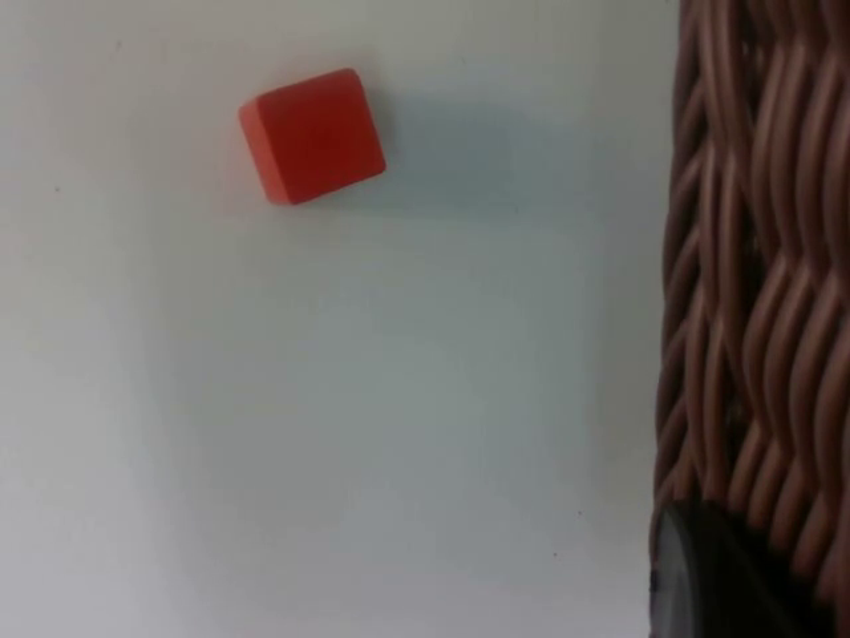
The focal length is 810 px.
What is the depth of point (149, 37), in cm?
22.6
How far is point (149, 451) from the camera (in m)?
0.242
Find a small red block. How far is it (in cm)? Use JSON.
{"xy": [311, 133], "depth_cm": 21.7}
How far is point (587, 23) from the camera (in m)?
0.277
